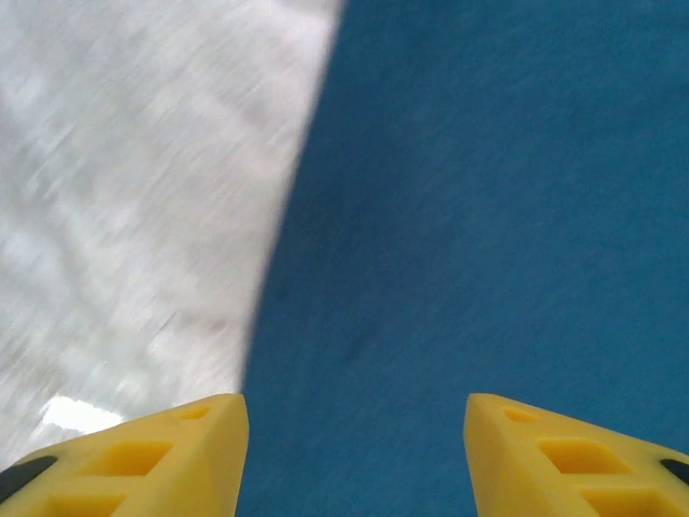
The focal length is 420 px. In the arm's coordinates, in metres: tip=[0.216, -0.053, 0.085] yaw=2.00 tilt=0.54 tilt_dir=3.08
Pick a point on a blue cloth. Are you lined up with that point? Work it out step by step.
Blue cloth: pixel (484, 236)
Where the gripper would land: (303, 354)
Error right in the image: about 0.078 m
Error up in the image: about 0.047 m
Image right, in the arm's axes = (cos(yaw), sin(yaw)) = (cos(2.00), sin(2.00)) = (-0.416, 0.909)
Image up, in the arm's axes = (-sin(yaw), cos(yaw)) = (-0.909, -0.416)
Move = error right * image right + error up * image up = 0.078 * (-0.416, 0.909) + 0.047 * (-0.909, -0.416) = (-0.075, 0.051) m
New position = tip + move = (0.216, -0.053) + (-0.075, 0.051) = (0.141, -0.002) m
Distance to move = sqrt((-0.075)^2 + 0.051^2) = 0.091 m
Lined up (within 0.02 m)? 0.091 >= 0.02, so no
